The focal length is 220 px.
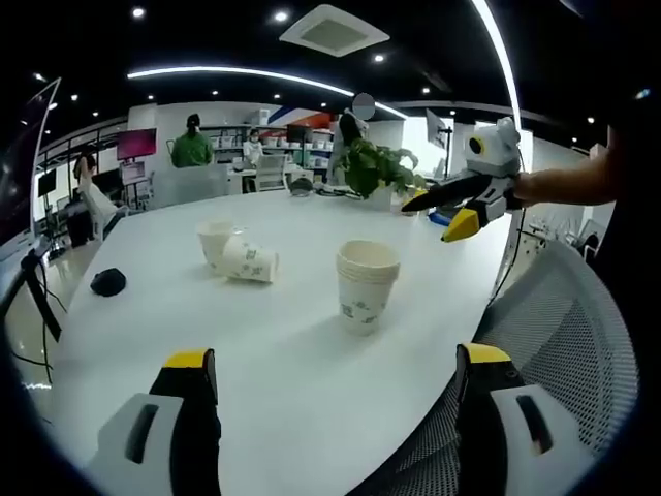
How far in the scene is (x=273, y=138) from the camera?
4.976m

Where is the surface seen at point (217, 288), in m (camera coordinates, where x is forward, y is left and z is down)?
(0.324, 0.197, 0.069)

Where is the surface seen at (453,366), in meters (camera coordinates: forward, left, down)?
(0.206, -0.143, 0.143)

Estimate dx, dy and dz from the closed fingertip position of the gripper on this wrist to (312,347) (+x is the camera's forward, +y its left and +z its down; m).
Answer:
(0.114, 0.024, 0.068)

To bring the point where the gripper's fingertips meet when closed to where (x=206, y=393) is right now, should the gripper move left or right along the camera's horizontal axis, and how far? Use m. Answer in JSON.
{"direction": "left", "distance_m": 0.048}

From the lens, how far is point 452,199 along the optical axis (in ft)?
0.972

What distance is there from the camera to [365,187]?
878mm

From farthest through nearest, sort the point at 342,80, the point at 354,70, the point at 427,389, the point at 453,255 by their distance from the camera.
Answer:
1. the point at 342,80
2. the point at 354,70
3. the point at 453,255
4. the point at 427,389

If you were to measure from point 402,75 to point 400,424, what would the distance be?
5.065 meters

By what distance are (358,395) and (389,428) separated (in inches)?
1.91

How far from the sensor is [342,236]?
1.953 feet

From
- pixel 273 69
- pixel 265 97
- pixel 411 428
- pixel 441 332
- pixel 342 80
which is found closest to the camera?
pixel 411 428

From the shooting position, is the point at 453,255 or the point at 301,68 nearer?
the point at 453,255

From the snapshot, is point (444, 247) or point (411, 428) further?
point (444, 247)

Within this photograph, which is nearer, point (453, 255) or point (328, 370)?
point (328, 370)

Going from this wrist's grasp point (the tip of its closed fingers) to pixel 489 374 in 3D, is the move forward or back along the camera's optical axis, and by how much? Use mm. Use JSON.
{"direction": "back", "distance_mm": 61}

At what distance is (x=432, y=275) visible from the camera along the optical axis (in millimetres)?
415

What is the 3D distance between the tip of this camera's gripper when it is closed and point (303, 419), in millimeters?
112

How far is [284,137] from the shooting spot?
16.735 feet

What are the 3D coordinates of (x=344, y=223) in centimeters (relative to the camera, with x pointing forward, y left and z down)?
(70.1, -3.0, -7.6)

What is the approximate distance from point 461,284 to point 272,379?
14.77 inches

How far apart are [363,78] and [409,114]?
7.090 feet

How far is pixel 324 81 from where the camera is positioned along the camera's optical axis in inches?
151.40

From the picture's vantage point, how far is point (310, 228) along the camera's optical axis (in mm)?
629

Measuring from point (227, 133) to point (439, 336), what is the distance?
5.662 meters

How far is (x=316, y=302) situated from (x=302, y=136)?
14.059 ft

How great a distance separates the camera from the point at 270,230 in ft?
1.966
